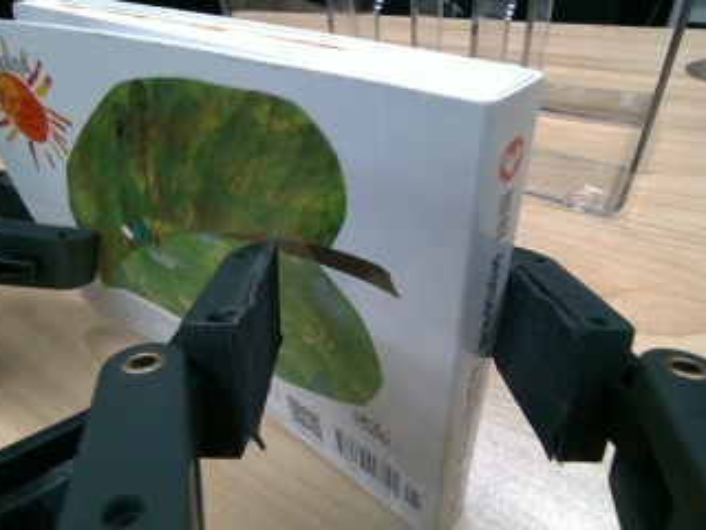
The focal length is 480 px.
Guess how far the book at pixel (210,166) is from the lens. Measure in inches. Somewhere near 4 in.
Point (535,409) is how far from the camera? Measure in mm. 83 mm.
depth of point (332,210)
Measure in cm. About 8 cm from the camera.
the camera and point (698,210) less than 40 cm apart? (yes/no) yes
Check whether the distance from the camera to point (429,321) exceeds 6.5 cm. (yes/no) yes
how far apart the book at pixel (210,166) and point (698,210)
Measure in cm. Somewhere around 24 cm.
